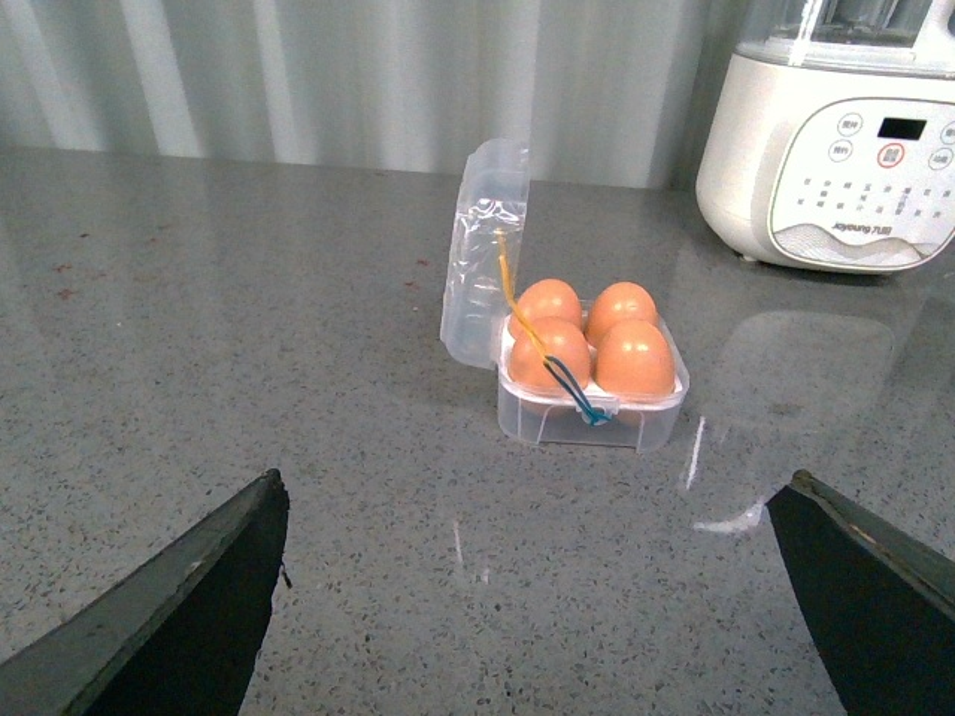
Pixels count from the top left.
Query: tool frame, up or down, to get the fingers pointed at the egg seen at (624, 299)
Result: Move down.
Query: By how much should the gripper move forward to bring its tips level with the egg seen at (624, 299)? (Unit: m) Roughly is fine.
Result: That'd be 0.23m.
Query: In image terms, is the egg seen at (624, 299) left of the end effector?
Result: No
